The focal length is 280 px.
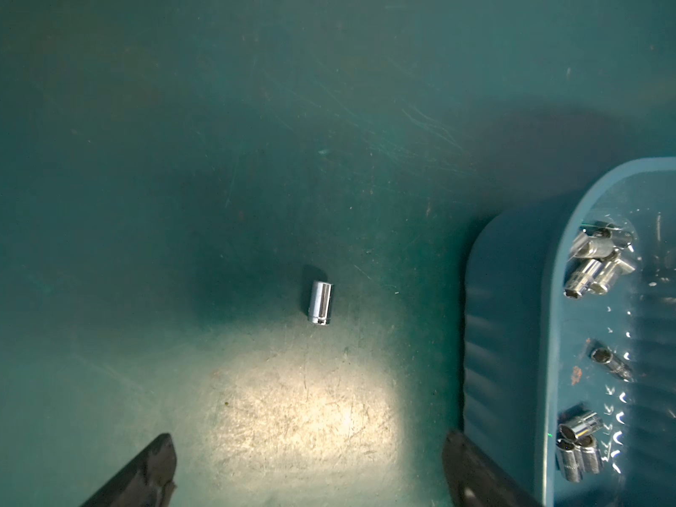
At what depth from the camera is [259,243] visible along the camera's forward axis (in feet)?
0.469

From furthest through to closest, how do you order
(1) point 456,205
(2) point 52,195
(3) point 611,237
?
(3) point 611,237
(1) point 456,205
(2) point 52,195

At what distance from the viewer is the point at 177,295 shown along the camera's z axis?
132 millimetres

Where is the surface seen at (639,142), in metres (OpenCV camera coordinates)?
(0.207, -0.072, 0.221)

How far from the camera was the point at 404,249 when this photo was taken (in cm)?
16.9

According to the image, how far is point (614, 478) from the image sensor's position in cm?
22.5

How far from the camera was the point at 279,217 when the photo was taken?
14.5 cm

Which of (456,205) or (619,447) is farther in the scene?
(619,447)

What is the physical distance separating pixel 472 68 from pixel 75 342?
0.249 meters

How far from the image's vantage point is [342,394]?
16.1cm

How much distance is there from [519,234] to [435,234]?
42mm

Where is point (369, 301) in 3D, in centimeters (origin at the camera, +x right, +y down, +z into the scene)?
(1.7, 2.6, 16.4)

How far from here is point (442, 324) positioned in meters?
0.180

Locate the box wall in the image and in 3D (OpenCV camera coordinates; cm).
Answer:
[501,352], at (7.9, 4.6, 14.6)

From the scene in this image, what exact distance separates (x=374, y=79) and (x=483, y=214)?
99mm

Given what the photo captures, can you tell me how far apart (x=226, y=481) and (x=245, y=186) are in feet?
0.480

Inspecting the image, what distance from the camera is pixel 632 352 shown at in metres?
0.218

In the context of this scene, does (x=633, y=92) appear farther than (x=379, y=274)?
Yes
